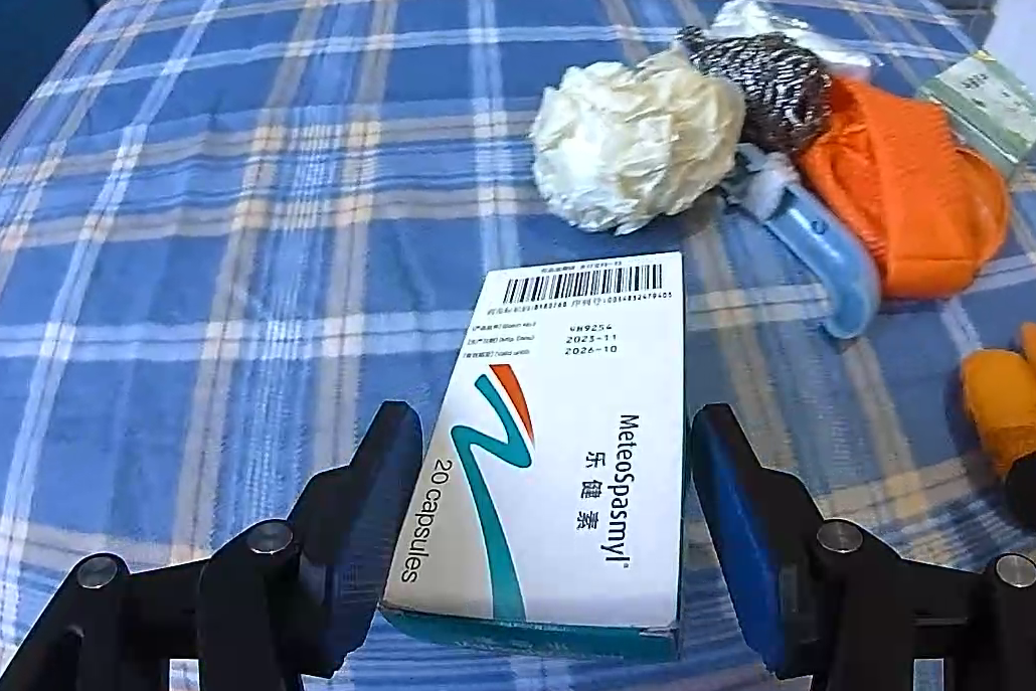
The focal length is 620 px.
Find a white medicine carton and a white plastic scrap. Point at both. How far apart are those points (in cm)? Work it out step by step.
White medicine carton: at (544, 514), depth ~ 8.8 cm
White plastic scrap: at (628, 142), depth ~ 16.2 cm
Gap in the image plane ~ 7.2 cm
Depth gap = 16.2 - 8.8 = 7.4 cm
Straight-line distance = sqrt(gap in the image plane**2 + depth gap**2) = sqrt(7.2**2 + 7.4**2) = 10.3 cm
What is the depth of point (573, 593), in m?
0.081
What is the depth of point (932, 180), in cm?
18.2
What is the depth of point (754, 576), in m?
0.074
